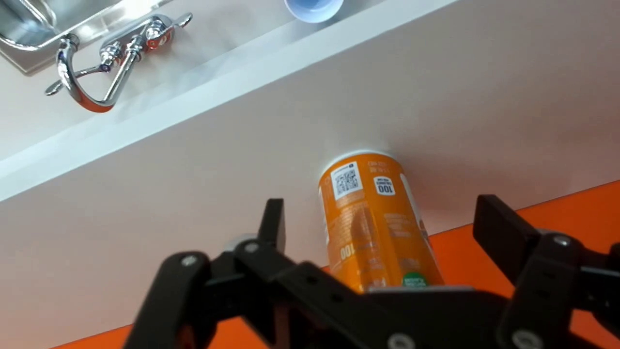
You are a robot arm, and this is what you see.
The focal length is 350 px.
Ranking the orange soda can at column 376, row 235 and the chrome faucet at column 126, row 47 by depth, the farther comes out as the chrome faucet.
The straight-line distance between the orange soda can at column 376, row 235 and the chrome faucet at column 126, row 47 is 0.644 m.
